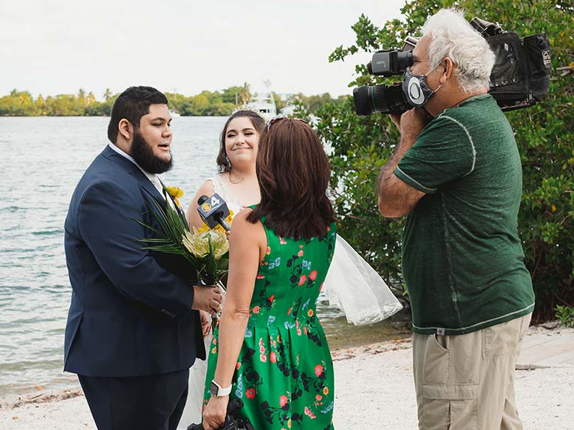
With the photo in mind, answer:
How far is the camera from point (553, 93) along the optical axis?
772cm

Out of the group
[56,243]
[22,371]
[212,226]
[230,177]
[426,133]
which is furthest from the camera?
[56,243]

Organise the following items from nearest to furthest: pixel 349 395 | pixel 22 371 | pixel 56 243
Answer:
1. pixel 349 395
2. pixel 22 371
3. pixel 56 243

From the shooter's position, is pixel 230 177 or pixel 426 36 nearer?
pixel 426 36

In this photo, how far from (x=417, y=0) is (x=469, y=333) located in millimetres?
7214

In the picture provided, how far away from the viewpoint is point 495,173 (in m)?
2.81

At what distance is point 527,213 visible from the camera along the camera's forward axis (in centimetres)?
818

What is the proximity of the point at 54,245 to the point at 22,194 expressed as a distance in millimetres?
15771

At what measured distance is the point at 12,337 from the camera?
1147cm

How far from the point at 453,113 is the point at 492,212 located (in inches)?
15.8

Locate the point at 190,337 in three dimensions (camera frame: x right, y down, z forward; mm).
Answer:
(-465, 591, 3568)

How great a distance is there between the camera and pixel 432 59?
9.45 feet

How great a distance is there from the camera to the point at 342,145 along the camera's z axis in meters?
9.61

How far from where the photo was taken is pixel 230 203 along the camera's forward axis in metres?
4.78

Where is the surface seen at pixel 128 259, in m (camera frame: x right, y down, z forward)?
(-0.67, 0.19, 3.15)

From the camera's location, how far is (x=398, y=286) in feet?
33.7

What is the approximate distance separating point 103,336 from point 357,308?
1.49m

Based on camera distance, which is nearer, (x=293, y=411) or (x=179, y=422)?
(x=293, y=411)

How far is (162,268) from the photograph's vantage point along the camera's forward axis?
3.28m

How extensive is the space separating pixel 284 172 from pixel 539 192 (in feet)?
16.9

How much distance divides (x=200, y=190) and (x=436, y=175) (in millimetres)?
2404

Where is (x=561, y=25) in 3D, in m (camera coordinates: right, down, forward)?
(2.83, -1.95, 7.65)

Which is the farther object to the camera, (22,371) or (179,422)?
(22,371)
